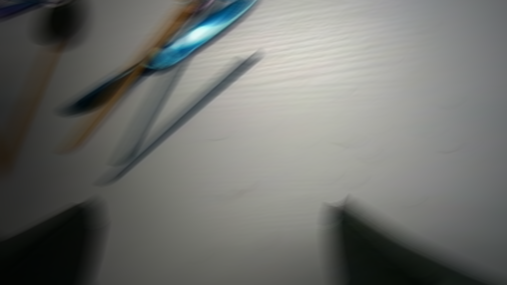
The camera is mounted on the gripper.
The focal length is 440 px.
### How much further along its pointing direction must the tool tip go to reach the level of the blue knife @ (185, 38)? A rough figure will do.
0.26 m.

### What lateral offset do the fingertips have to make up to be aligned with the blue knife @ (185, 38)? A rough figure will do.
0.04 m to the left.

